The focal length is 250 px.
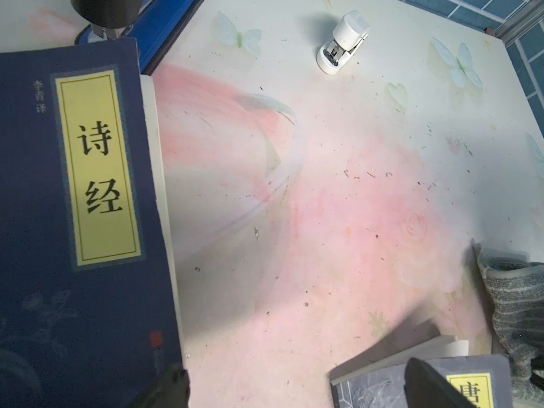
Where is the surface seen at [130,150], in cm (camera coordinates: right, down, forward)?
(-7.1, -2.5, 13.7)

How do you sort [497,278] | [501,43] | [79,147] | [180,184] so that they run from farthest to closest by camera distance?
[501,43]
[497,278]
[180,184]
[79,147]

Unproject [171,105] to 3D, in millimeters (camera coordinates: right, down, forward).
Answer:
(-70, -65, 191)

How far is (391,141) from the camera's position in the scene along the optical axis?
265 millimetres

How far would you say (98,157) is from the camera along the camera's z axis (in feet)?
0.45

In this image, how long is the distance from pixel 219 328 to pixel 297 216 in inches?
3.65

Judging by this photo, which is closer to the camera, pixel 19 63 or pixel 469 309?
pixel 19 63

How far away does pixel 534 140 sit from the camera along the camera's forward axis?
40.8 centimetres

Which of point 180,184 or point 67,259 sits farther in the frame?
point 180,184

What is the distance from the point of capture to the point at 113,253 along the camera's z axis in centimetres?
13.2

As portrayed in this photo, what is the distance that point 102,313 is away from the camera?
127 millimetres

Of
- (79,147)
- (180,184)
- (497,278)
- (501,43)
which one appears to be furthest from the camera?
(501,43)

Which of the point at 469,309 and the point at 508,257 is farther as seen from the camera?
the point at 508,257

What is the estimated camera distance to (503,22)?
1.588 ft

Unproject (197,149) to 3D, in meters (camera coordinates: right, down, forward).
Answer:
(-0.052, -0.035, 0.187)

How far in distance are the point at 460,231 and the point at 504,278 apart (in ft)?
0.20

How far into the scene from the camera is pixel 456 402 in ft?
0.19

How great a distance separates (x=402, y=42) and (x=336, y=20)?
10.6cm

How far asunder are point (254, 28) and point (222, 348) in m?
0.25

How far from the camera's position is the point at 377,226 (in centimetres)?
22.4

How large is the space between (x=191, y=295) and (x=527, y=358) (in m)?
0.31

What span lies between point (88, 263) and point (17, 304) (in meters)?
0.03

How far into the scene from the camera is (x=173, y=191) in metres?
0.17
